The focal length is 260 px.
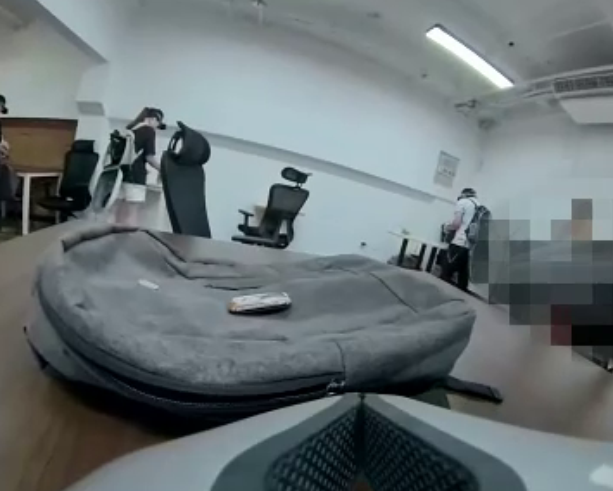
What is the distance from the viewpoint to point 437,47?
267.7 cm

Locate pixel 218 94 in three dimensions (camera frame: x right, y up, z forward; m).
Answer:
(-1.124, 1.850, 3.027)

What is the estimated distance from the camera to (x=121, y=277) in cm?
24.1

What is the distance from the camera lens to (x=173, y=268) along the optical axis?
362mm

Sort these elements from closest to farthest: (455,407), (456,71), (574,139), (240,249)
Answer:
(455,407) → (240,249) → (574,139) → (456,71)

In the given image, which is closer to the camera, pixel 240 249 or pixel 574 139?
pixel 240 249

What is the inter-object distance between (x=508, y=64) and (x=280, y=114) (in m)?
3.074

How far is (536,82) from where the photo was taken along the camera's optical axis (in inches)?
83.57

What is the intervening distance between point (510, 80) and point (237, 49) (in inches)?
127.91

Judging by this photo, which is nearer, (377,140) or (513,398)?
(513,398)

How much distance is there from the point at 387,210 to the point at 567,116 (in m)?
3.017

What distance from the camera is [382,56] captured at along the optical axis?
3112 millimetres

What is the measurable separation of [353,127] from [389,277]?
3576 millimetres

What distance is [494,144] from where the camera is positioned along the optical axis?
360.1 cm

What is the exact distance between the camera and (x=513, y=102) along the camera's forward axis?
2.703 metres

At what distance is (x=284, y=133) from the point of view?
330.2 cm

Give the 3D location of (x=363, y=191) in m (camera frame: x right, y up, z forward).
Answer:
(0.812, 0.805, 3.710)

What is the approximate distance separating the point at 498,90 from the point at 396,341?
14.144ft

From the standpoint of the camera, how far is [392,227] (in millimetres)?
3949

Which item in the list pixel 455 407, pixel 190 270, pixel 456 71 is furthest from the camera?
pixel 456 71

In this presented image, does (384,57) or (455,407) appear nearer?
(455,407)

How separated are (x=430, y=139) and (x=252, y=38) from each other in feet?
9.477

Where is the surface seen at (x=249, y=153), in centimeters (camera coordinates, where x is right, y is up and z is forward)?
(-74.1, 117.5, 331.0)
